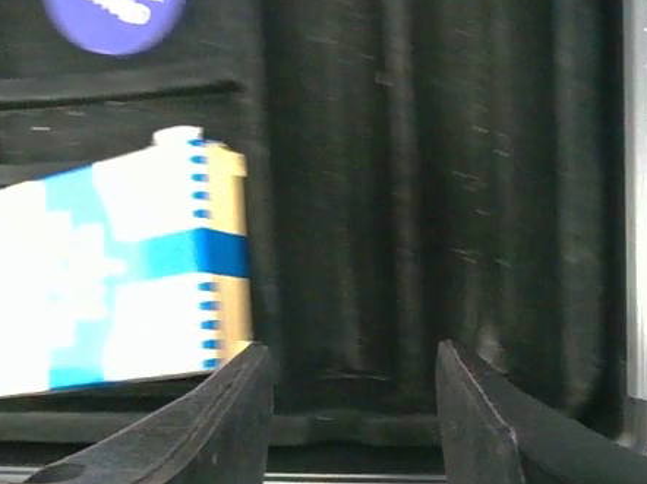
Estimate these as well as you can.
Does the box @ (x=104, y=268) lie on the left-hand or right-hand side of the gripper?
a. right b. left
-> b. left
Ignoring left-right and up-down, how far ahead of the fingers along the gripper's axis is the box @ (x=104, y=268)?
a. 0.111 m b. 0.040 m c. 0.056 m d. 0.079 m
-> b. 0.040 m
